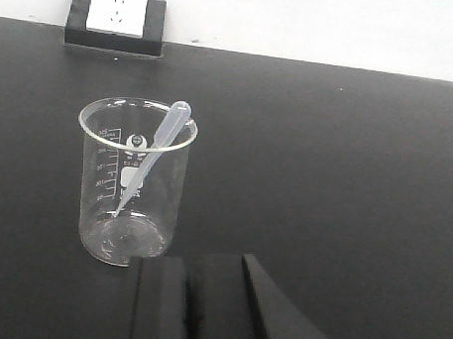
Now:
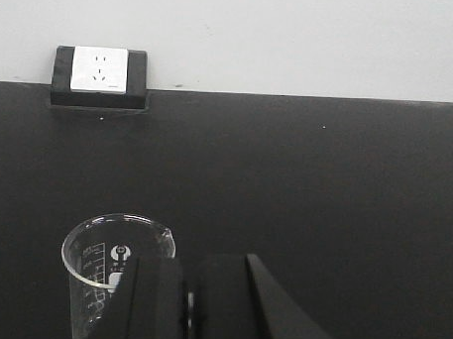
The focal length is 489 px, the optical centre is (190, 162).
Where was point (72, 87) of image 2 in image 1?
[88, 26]
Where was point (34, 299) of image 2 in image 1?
[39, 194]
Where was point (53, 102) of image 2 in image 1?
[67, 40]
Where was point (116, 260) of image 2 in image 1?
[130, 152]
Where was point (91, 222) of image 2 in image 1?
[109, 102]
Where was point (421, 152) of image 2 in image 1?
[439, 119]
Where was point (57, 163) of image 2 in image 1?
[69, 88]
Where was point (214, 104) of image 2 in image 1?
[230, 60]
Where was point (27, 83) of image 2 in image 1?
[41, 24]
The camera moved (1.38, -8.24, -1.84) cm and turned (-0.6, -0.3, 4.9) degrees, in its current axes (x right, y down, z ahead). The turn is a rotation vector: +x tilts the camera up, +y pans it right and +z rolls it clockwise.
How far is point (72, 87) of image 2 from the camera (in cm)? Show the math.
Match in image 1: (88, 26)
Lens distortion: small
With the camera's turn undone = (88, 26) rotated by (0.6, 0.3, -4.9) degrees = (79, 30)
Parallax in y = 30 - 87 = -57 px
Pixels from centre = 30 - 162 = -132 px
Depth = (focal length * move down - pixels from centre * move ahead) / parallax = (489 * (-8.24) - (-132) * (-1.84)) / (-57) = (-4029.36 - 242.88) / (-57) = -4272.24 / (-57) = 75.0 cm
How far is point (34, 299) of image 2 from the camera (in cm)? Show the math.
Match in image 1: (39, 194)
Lens distortion: small
With the camera's turn undone = (39, 194) rotated by (0.6, 0.3, -4.9) degrees = (45, 201)
Parallax in y = 201 - 299 = -98 px
Pixels from centre = 201 - 162 = 39 px
Depth = (focal length * move down - pixels from centre * move ahead) / parallax = (489 * (-8.24) - 39 * (-1.84)) / (-98) = (-4029.36 - (-71.76)) / (-98) = -3957.6 / (-98) = 40.4 cm
